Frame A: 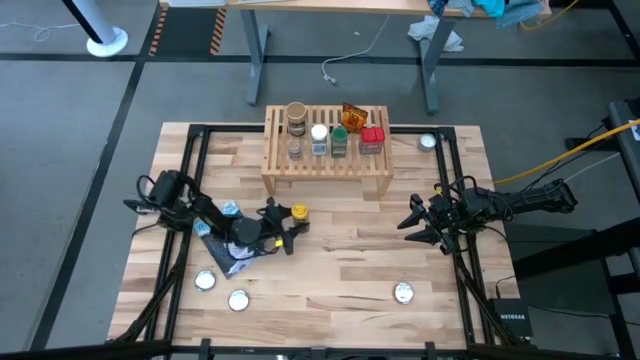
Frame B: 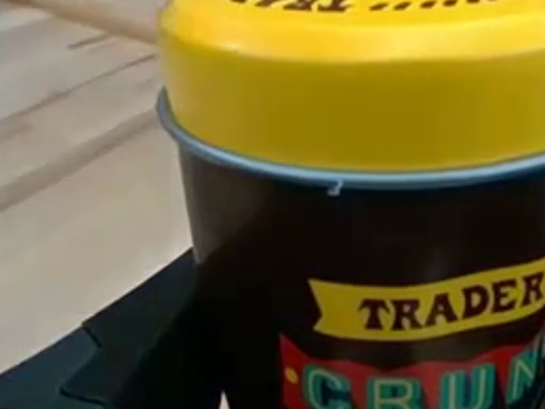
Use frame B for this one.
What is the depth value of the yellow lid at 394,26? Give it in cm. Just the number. 5.6
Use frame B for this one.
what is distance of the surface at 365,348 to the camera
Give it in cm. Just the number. 6.9
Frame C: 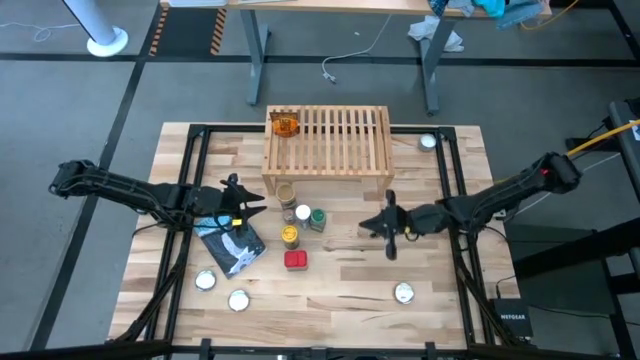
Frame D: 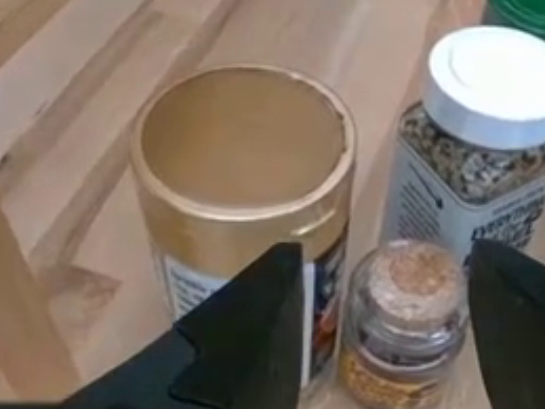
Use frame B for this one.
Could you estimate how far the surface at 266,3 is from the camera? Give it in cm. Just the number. 6.6
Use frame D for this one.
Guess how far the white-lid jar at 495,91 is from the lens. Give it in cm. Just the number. 20.0
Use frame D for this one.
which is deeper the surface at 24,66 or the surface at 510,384 surface at 24,66
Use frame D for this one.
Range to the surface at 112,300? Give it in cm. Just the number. 29.2
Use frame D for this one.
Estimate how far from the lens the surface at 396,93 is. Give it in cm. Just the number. 38.5
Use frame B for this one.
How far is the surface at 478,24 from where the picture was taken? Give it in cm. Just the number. 5.6
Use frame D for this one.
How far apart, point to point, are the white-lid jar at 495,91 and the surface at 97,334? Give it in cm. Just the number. 18.2
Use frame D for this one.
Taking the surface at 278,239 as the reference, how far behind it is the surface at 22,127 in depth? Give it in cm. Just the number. 19.6
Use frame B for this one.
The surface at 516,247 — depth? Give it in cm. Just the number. 6.4
